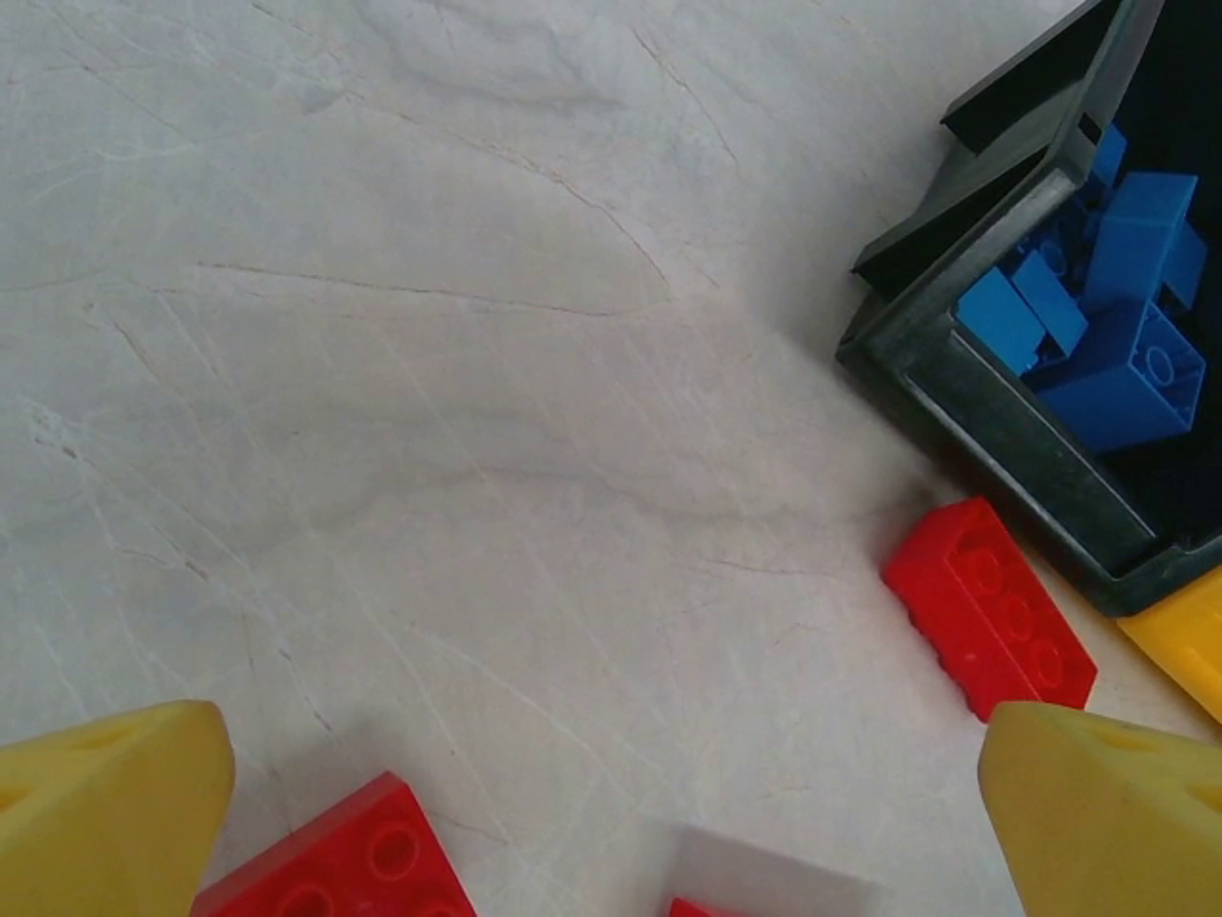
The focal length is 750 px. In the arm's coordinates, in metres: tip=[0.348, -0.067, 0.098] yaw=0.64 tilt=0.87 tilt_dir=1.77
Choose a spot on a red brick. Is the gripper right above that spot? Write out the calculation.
Red brick: pixel (988, 604)
Going straight down, the gripper lands at: (438, 725)
Offset right in the image ≈ 0.146 m
Offset up in the image ≈ 0.030 m
Image right, in the arm's axes = (cos(yaw), sin(yaw)) = (cos(0.64), sin(0.64)) = (0.802, 0.597)
Image up, in the arm's axes = (-sin(yaw), cos(yaw)) = (-0.597, 0.802)
Move = offset right × image right + offset up × image up = 0.146 × (0.802, 0.597) + 0.030 × (-0.597, 0.802) = (0.099, 0.111) m
Target = tip + move = (0.348, -0.067) + (0.099, 0.111) = (0.447, 0.044) m
Distance to move = √(0.099² + 0.111²) = 0.149 m
Lined up (within 0.02 m)? 0.149 ≥ 0.02, so no
